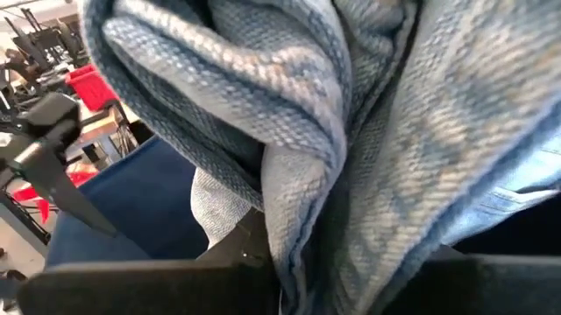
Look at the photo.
Please tell me the depth of the spot at pixel x=315, y=72 as seen from the camera. (Unit: m) Round it. Answer in JSON. -> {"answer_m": 0.07}
Can you tell how far the spot at pixel x=404, y=48 is from the camera? (Unit: m) Round it. Answer in JSON. -> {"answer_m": 0.07}
Where along the depth axis is the jeans at x=289, y=131, counting from the camera? (Unit: m) Round it. Answer in JSON. -> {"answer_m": 0.07}
